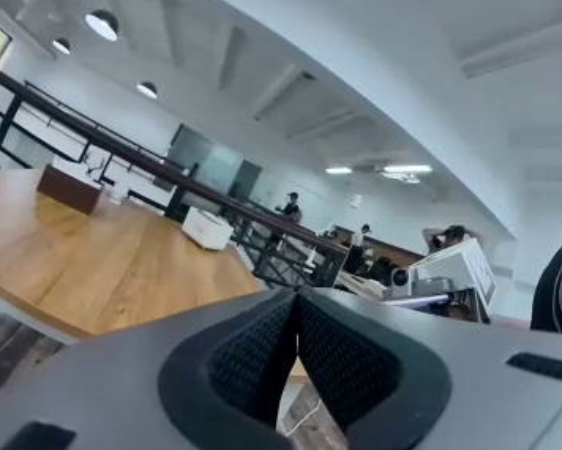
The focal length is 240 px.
Seen from the camera, of point x=112, y=105 and point x=507, y=212 the further one is point x=112, y=105.
From the look of it, point x=408, y=79 is 183 centimeters from the camera.
The real-world distance between point x=408, y=79 and point x=218, y=264 is approximately 229 centimeters.
Point x=387, y=168 appears at a camera distance of 484 centimeters.
Point x=218, y=264 lies at roughly 101 centimeters from the camera.
